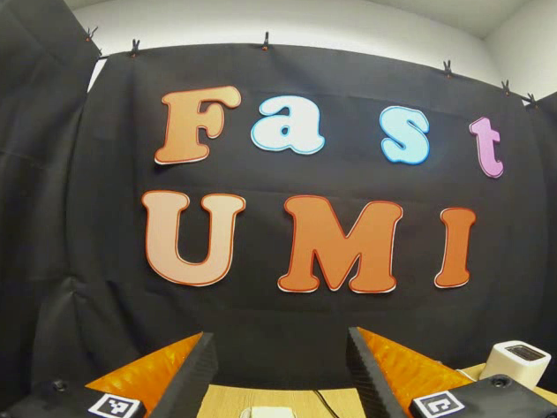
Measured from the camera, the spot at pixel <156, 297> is 755 mm away.
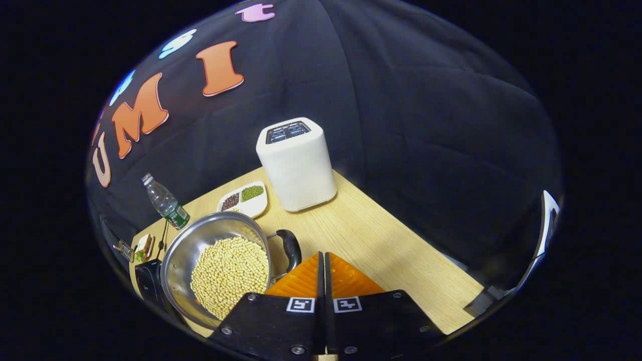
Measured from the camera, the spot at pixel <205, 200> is 467 mm away.
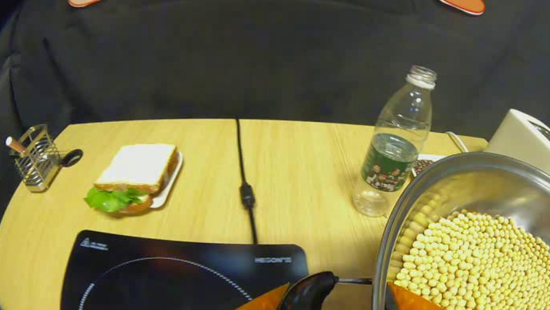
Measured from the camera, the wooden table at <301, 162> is 424 mm away.
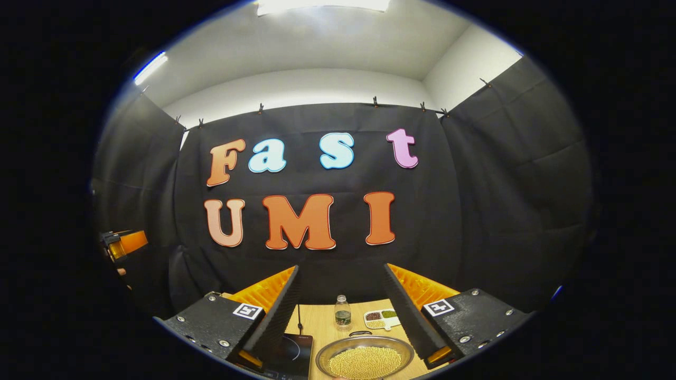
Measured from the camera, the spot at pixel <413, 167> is 944 mm away.
